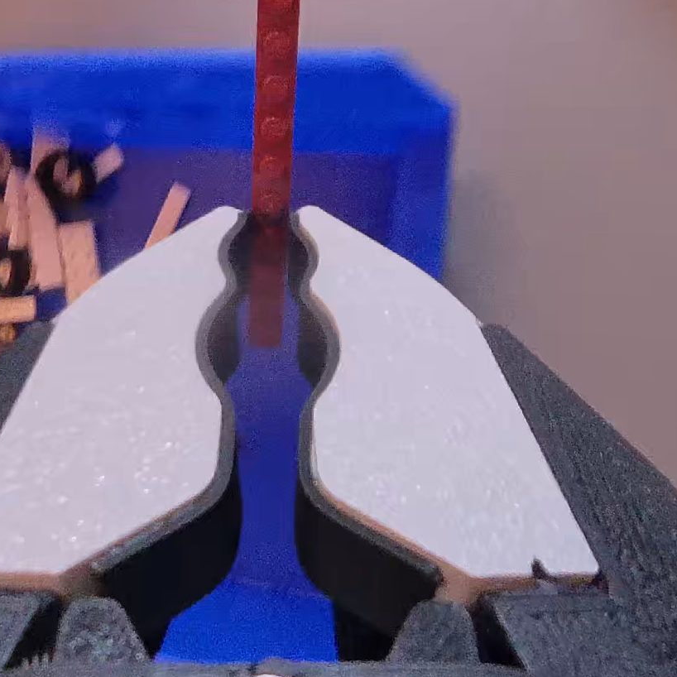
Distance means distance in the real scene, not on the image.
distance pixel (326, 616) and pixel (90, 151)
Roughly is fine.
Answer:
Taking depth into account, pixel (326, 616) and pixel (90, 151) are 0.22 metres apart.
the depth at pixel (230, 529)? Roughly is fine.
Answer:
The scene depth at pixel (230, 529) is 0.08 metres.
Work out how far pixel (674, 570) is from the camera's viewpoint. Roughly is fine.
Answer:
The scene depth at pixel (674, 570) is 0.07 metres.
camera distance: pixel (191, 77) less than pixel (90, 151)? (yes/no)
Answer:
Yes.
Distance from camera to pixel (326, 616): does it exceed 0.4 metres? (yes/no)
Answer:
No.
depth from camera for pixel (488, 578)
Roughly is fine.
Answer:
From the viewpoint of this photo, pixel (488, 578) is 0.07 metres away.
Tell me how far it is between pixel (191, 77) and pixel (674, 570). Roughly is fine.
Answer:
As the crow flies, pixel (191, 77) to pixel (674, 570) is 0.15 metres.
Can you tell how far pixel (444, 309) is from the camera? Roughly is fine.
Answer:
Pixel (444, 309) has a depth from the camera of 0.10 metres.
